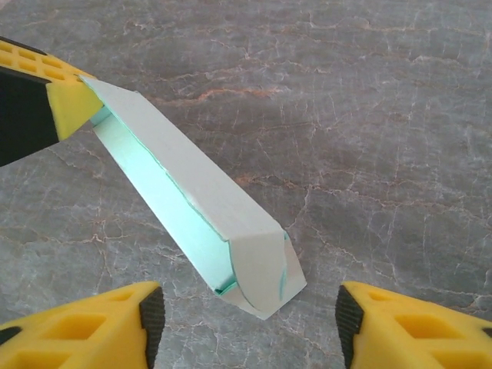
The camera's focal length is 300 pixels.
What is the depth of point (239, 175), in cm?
28.1
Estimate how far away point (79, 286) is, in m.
0.272
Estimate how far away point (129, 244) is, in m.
0.277
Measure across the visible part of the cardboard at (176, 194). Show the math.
Actual span ≈ 4.2 cm
Endpoints: (154, 213), (214, 164)
Apparent span = √((214 - 154)² + (213 - 164)²) = 77 px
